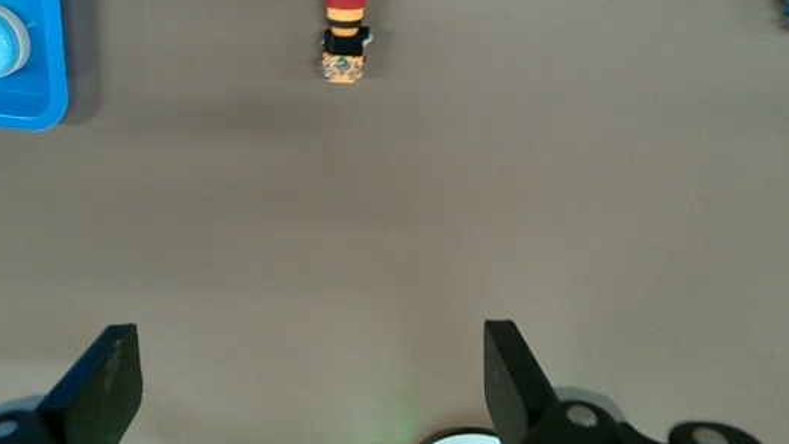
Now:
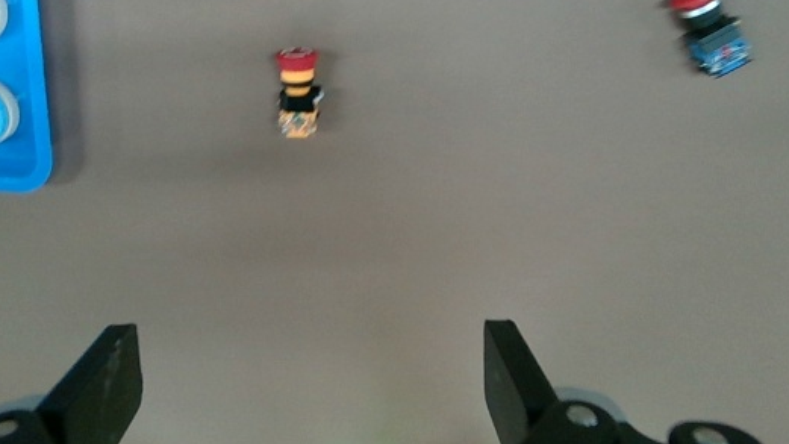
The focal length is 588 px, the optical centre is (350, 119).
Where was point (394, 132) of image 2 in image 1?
[446, 82]
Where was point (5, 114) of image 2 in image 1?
[14, 44]
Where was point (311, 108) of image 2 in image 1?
[359, 51]
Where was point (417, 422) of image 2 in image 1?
[444, 384]
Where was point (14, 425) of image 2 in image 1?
on the gripper
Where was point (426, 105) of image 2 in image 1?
[484, 53]
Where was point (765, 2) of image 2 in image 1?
out of view
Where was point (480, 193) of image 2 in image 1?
[534, 152]
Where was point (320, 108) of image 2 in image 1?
[368, 51]
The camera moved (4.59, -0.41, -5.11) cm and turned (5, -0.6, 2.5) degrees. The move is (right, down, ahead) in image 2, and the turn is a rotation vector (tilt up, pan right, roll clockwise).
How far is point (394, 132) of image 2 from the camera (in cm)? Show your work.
In image 1: (446, 82)
Lens distortion: small
Without the rotation = (446, 82) rotated by (-5, 0.6, -2.5) degrees = (452, 129)
Disparity in x = 452 - 394 = 58 px
Pixels from centre = 452 - 350 = 102 px
Depth = (focal length × move right - pixels from centre × move ahead) / disparity = (588 × 4.59 - 102 × (-5.11)) / 58 = (2698.92 - (-521.22)) / 58 = 3220.14 / 58 = 55.5 cm
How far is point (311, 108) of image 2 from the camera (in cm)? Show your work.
In image 1: (359, 51)
Lens distortion: small
Without the rotation = (359, 51) rotated by (-5, 0.6, -2.5) degrees = (363, 102)
Disparity in x = 363 - 311 = 52 px
Pixels from centre = 363 - 350 = 13 px
Depth = (focal length × move right - pixels from centre × move ahead) / disparity = (588 × 4.59 - 13 × (-5.11)) / 52 = (2698.92 - (-66.43)) / 52 = 2765.35 / 52 = 53.2 cm
